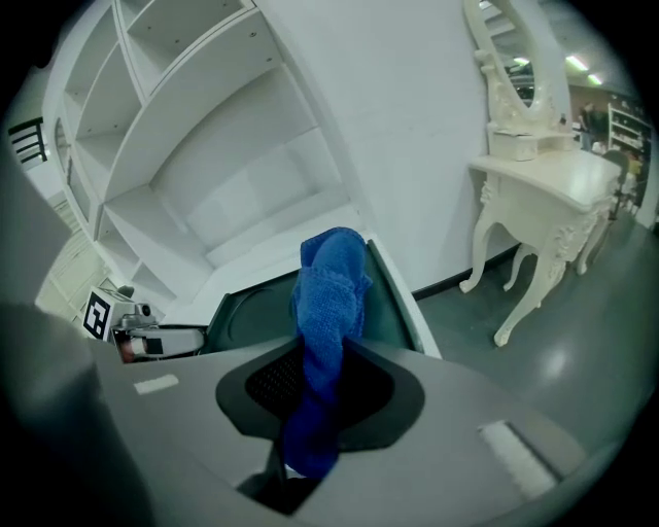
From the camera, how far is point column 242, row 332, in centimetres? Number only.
16.5
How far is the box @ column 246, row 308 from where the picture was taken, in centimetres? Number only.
19.7
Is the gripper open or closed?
It looks closed on the blue cloth.
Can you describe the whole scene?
A blue cloth hangs at the gripper in the middle of the view, with a dark green tray behind it. White shelves stand on the left, along with a device bearing a black-and-white square marker. On the right, an ornate white dressing table with a mirror stands on a shiny grey-green floor, and a room with shelves is visible beyond it.
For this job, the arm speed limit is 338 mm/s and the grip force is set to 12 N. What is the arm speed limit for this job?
The arm speed limit is 338 mm/s.
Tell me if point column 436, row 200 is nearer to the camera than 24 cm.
no
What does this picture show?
It is a fisheye wrist-camera view of a blue cloth in front of a dark green tray, with white shelving and an ornate white vanity table nearby.
